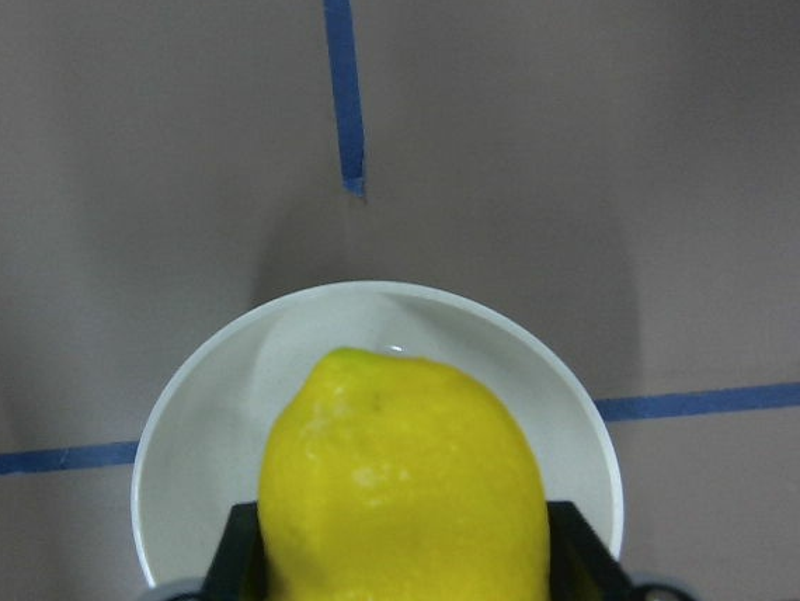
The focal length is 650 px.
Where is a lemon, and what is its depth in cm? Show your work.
Location: (402, 509)
Endpoints: (258, 491), (542, 491)
Apparent span = 542 − 258 = 284 px
True span ≈ 6.1 cm
Distance = focal length × true span / apparent span = 650 × 6.1 / 284 = 14.0 cm
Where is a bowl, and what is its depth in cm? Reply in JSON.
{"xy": [205, 431], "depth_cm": 23.3}
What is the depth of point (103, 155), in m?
0.25
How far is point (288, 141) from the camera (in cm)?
24.9
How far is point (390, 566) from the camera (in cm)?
12.7
